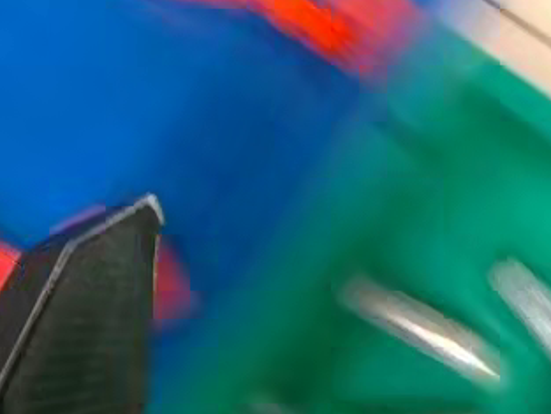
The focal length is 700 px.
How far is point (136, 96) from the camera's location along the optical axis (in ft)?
0.747

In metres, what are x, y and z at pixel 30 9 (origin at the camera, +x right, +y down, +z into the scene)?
(-0.080, -0.065, 0.227)

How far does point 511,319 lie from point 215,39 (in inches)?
5.24

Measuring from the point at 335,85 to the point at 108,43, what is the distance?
76 millimetres

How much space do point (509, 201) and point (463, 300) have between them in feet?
0.113

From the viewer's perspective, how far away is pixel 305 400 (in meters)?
0.212

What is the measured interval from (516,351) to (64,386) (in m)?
0.174

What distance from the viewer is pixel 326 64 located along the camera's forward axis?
0.757 ft

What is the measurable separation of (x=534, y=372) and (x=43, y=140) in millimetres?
168

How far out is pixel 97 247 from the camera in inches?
3.39

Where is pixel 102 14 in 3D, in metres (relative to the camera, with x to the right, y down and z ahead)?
(-0.057, -0.064, 0.231)

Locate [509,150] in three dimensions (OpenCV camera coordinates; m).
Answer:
(0.074, -0.018, 0.213)

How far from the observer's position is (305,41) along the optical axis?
23.3 cm

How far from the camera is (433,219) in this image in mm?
222

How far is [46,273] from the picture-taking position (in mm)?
77

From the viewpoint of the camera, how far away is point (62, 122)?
0.724 ft

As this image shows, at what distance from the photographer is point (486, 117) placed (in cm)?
21.4

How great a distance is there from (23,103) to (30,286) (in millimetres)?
158
